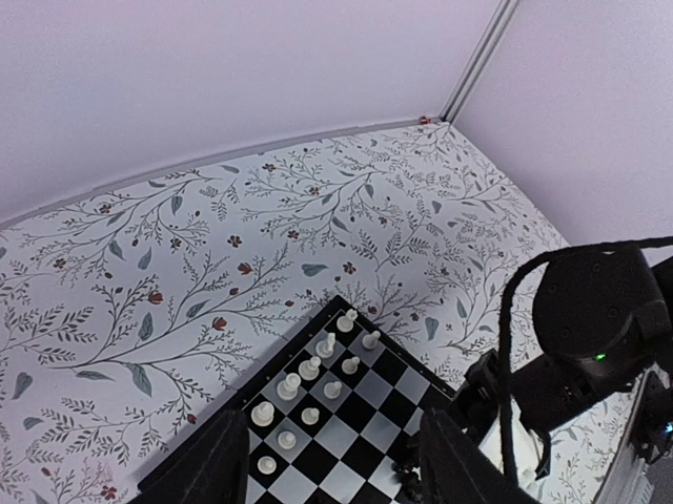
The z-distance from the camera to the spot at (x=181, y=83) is 15.4 inches.
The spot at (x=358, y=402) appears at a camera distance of 12.7 inches.
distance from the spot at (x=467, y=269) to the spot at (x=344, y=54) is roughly 15.1 inches
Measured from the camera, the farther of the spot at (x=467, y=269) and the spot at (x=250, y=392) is the spot at (x=467, y=269).
